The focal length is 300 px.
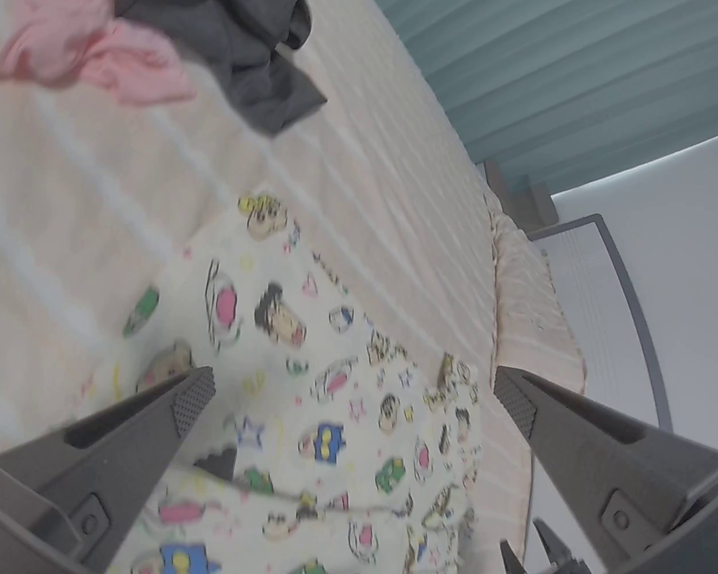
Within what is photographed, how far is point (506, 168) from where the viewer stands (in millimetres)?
1460

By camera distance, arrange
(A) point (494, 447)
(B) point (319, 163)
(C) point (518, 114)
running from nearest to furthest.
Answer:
1. (B) point (319, 163)
2. (A) point (494, 447)
3. (C) point (518, 114)

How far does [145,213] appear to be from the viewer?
186mm

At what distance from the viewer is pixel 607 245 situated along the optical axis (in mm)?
1080

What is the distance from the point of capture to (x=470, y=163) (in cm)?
112.7

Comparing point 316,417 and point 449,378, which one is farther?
point 449,378

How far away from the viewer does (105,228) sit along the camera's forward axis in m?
0.161

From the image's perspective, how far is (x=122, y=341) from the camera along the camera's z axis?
0.531ft

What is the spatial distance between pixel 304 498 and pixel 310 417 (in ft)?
0.235

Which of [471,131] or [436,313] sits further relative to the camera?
[471,131]

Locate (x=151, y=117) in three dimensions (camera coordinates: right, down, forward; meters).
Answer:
(-0.176, -0.135, 0.191)

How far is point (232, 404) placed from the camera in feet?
0.693

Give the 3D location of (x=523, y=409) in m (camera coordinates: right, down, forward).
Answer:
(0.050, 0.039, 0.084)

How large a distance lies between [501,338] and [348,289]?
0.587 meters

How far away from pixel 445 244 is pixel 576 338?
0.754 metres

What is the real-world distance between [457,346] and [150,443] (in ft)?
1.852

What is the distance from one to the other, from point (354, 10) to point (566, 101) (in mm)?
1125

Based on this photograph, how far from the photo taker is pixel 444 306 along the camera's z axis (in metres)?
0.556

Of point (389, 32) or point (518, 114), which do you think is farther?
point (518, 114)

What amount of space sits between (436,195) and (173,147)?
1.901ft

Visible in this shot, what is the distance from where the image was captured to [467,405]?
1.749ft

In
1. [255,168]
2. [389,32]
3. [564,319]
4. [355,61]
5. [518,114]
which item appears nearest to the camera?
[255,168]

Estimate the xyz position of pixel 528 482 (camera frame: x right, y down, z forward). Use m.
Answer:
(0.494, 0.602, 0.758)
